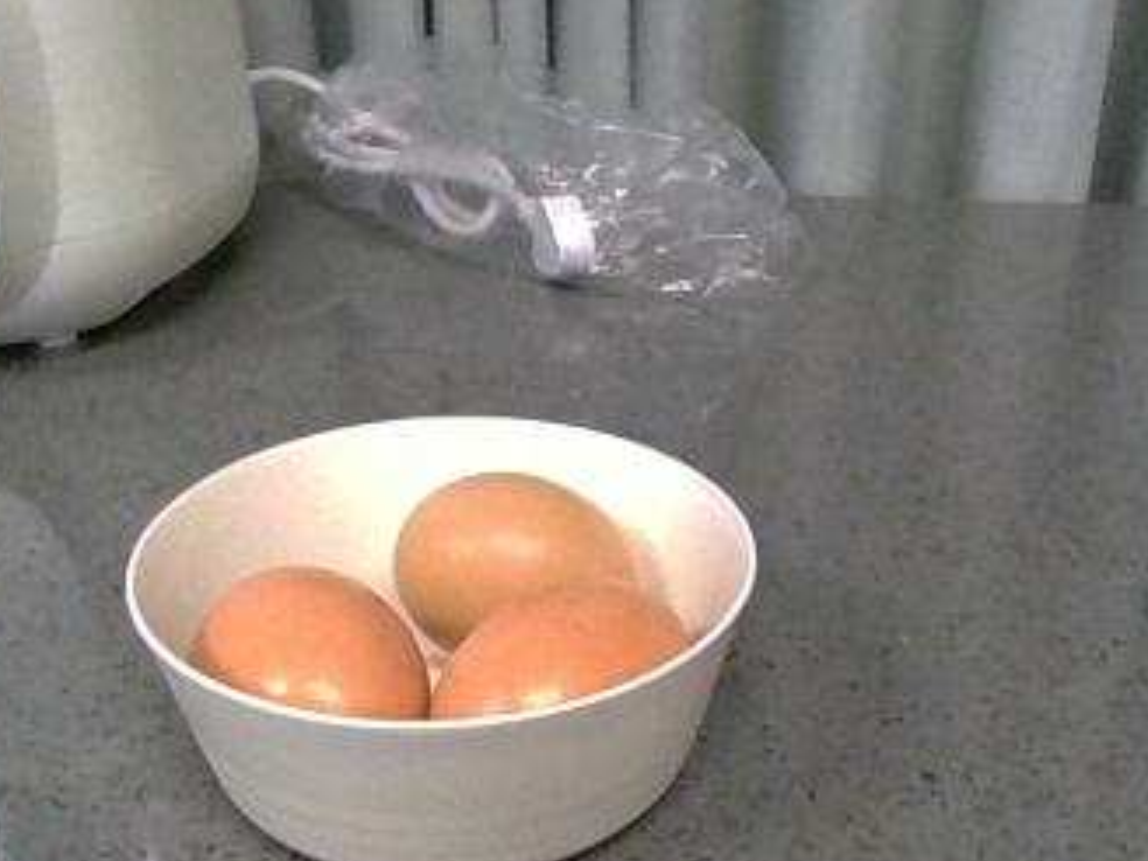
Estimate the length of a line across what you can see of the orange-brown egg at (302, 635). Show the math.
True size ≈ 4.1 cm
Endpoints: (211, 613), (425, 666)
Apparent size = √((425 - 211)² + (666 - 613)²) = 220 px
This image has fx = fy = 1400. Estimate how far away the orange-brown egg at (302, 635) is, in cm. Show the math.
Depth = focal length × true size / apparent size = 1400 × 4.1 / 220 = 26.1 cm
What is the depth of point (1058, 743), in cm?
29.5
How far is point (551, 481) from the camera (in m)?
0.298
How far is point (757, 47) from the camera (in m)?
0.678
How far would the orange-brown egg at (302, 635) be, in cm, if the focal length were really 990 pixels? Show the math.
Depth = focal length × true size / apparent size = 990 × 4.1 / 220 = 18.4 cm
